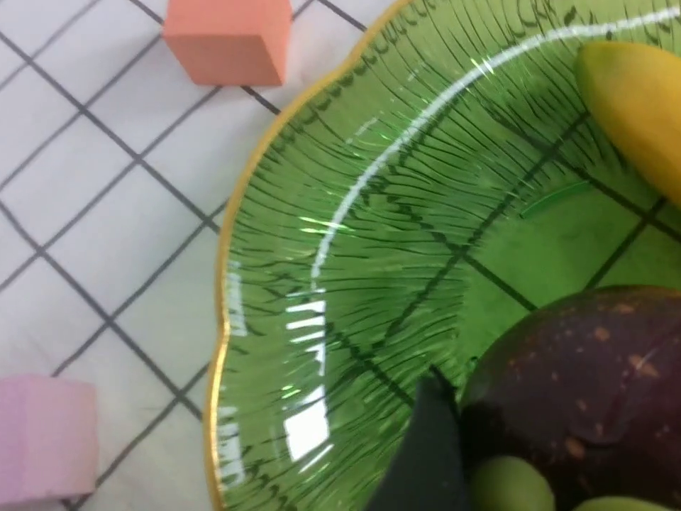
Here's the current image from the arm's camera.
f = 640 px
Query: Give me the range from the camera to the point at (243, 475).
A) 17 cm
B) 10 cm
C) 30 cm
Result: A
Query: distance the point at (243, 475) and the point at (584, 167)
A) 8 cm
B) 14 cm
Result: B
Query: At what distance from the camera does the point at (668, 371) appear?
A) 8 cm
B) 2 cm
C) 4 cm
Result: A
